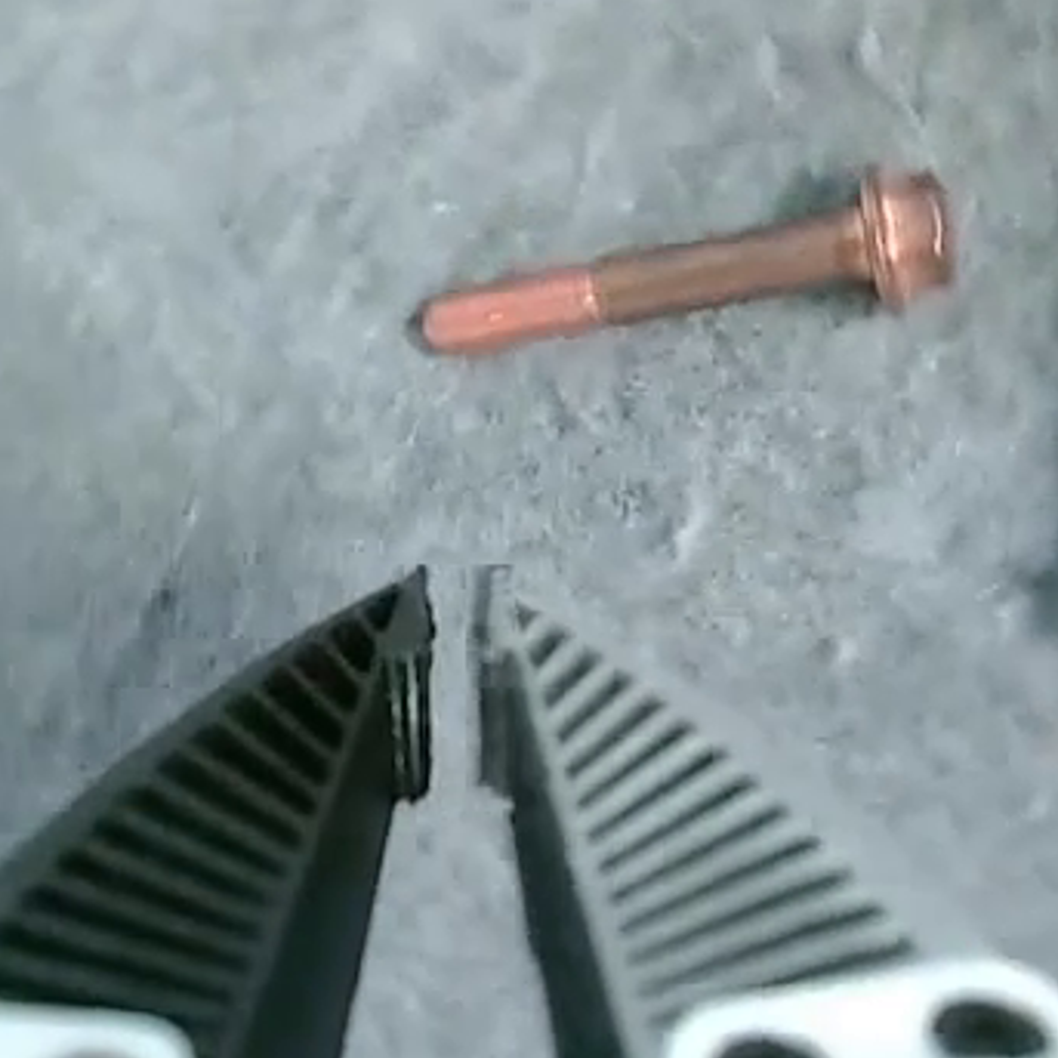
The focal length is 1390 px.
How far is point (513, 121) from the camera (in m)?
0.21
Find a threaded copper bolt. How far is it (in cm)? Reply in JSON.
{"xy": [889, 239], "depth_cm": 18.3}
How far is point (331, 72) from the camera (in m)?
0.23
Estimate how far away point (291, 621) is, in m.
0.23
